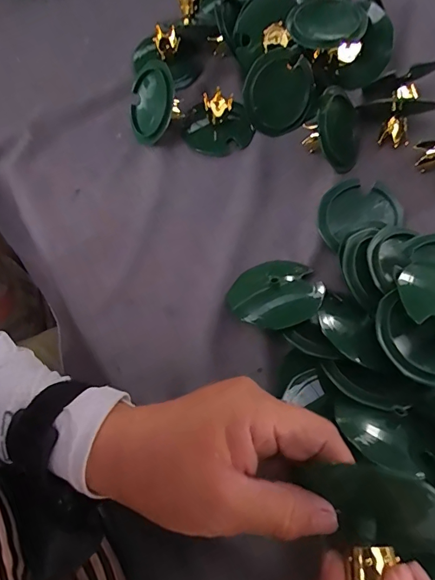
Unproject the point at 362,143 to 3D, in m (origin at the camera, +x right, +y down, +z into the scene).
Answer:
(0.146, -0.148, 0.407)

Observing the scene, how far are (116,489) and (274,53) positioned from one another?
38.6 centimetres

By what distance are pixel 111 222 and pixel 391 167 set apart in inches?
11.09

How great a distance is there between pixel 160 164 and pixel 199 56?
162 millimetres

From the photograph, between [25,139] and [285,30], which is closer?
[285,30]

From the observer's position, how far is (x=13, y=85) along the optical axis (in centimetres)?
81.8

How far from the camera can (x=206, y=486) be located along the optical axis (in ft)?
0.58

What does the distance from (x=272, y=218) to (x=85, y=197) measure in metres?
0.19

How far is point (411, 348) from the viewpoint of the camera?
283 mm

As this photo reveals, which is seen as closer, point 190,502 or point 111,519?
point 190,502

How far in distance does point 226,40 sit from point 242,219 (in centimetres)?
20.7

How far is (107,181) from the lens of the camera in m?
0.42

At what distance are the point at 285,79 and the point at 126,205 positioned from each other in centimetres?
20.1

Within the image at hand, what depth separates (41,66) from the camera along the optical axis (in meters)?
0.77

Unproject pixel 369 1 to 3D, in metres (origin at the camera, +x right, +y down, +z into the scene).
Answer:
(0.159, -0.302, 0.426)

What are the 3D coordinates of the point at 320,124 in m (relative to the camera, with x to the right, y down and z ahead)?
(0.094, -0.151, 0.370)

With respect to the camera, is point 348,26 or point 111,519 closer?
point 111,519

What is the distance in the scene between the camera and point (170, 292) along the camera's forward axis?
352 millimetres

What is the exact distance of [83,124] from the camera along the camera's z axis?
0.46 meters

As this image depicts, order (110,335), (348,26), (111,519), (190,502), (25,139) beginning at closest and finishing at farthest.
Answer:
(190,502)
(111,519)
(110,335)
(348,26)
(25,139)

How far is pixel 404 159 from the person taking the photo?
1.335ft

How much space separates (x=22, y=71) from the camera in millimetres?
752

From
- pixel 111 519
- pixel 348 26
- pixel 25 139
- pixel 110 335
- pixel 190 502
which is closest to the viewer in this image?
pixel 190 502
